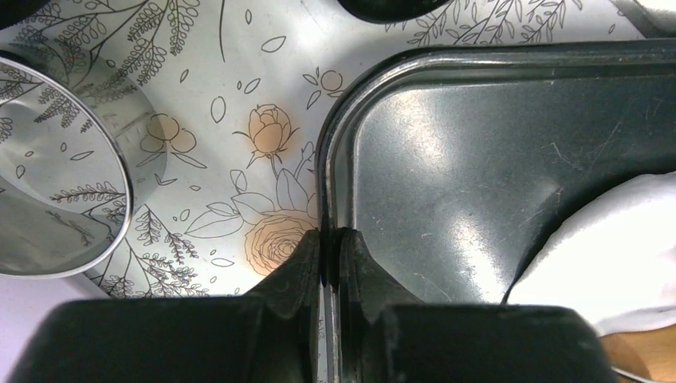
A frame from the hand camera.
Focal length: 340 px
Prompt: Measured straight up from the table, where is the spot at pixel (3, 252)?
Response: 1.5cm

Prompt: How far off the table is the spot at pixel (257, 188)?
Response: 0.0cm

